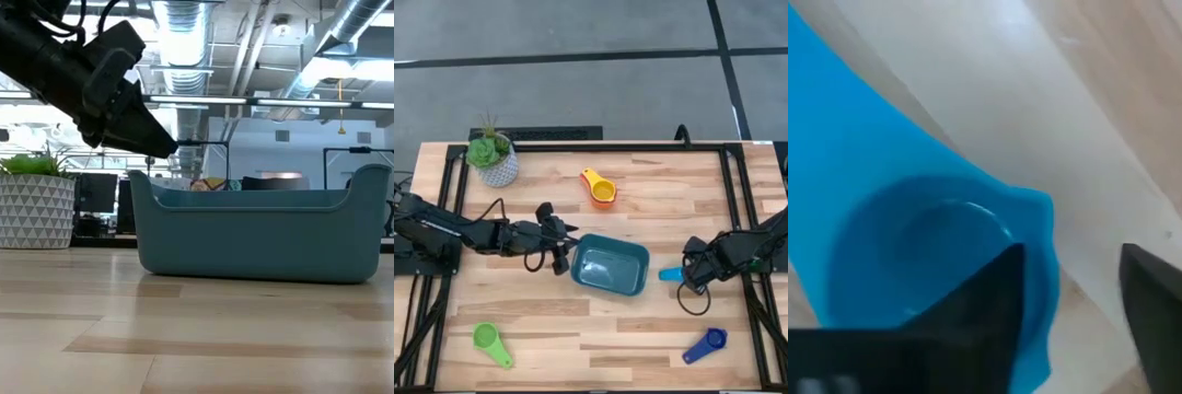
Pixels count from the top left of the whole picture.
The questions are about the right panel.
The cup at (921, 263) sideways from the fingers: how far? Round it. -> left 2 in
